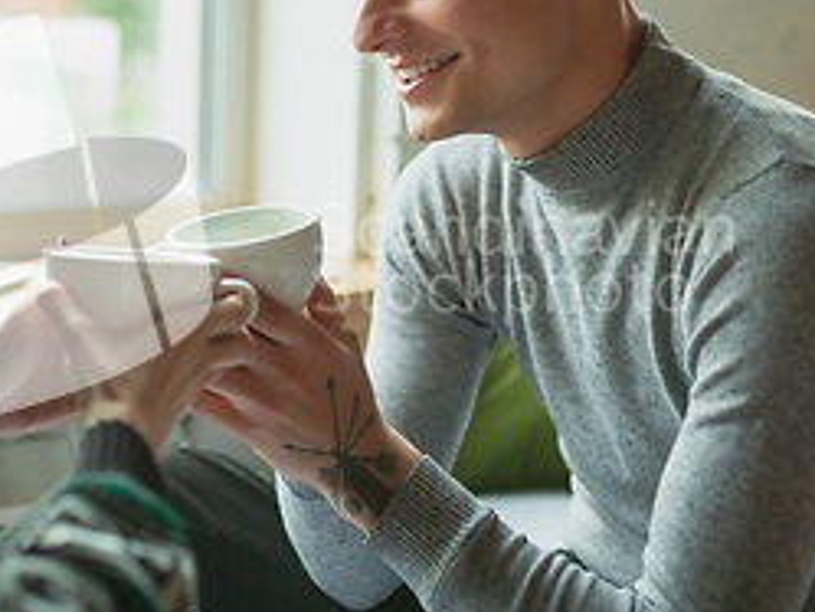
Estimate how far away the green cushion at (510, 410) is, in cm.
184.4
